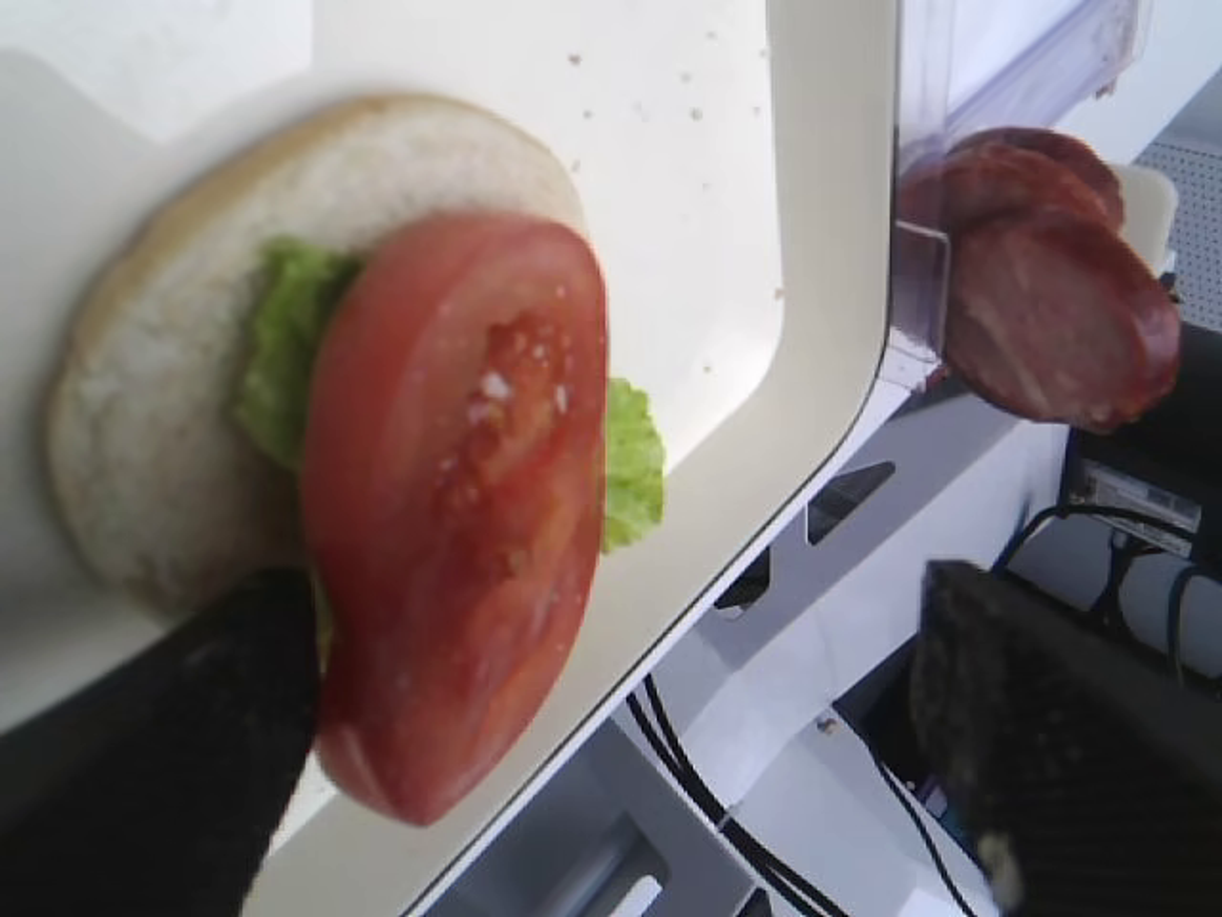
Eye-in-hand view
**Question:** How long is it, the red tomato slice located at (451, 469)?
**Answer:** 8.0 cm.

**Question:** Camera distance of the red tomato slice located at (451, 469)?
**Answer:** 11.5 cm.

